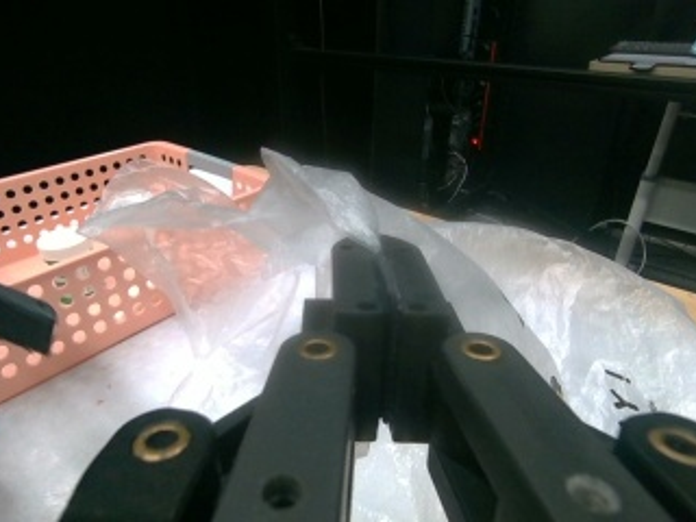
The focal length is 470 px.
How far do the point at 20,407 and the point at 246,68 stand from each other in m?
1.102

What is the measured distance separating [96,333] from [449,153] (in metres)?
1.810

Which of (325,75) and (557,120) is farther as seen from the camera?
(557,120)

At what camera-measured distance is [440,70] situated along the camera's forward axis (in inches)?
42.80

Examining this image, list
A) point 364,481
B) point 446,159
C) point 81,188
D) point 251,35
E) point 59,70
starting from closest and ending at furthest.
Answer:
point 364,481 < point 81,188 < point 59,70 < point 251,35 < point 446,159

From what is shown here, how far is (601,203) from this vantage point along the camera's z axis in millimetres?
1655

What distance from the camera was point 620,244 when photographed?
154.2cm

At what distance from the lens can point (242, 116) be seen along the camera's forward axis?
1.293 meters

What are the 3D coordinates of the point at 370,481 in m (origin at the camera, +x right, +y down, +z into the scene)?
(0.012, 0.113, 0.242)

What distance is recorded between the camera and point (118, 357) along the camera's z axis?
0.336 m

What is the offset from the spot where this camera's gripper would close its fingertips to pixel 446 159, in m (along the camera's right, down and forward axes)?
(0.403, -0.425, 1.857)

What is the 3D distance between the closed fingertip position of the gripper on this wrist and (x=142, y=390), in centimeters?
25.4

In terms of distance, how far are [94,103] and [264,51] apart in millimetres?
423

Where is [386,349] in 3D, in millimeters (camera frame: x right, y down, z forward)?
(7, 15, 82)

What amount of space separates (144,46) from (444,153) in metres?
1.246

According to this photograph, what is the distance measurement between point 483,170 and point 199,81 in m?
1.268

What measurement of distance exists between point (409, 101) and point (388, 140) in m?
0.162

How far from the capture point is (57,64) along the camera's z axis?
0.924 meters

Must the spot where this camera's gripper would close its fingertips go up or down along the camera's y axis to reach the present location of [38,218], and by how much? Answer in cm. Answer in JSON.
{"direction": "up", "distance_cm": 4.9}

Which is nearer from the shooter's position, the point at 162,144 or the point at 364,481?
the point at 364,481

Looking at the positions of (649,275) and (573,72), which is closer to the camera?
(573,72)

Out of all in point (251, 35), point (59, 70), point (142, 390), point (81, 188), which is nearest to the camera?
point (142, 390)

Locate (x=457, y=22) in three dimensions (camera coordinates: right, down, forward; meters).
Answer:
(0.394, -0.857, 1.705)

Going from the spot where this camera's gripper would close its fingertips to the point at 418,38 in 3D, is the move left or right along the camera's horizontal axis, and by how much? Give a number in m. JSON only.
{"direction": "right", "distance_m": 0.209}

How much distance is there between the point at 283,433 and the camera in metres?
0.055

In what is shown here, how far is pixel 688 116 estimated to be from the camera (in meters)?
1.348

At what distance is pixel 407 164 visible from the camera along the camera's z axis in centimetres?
168.4
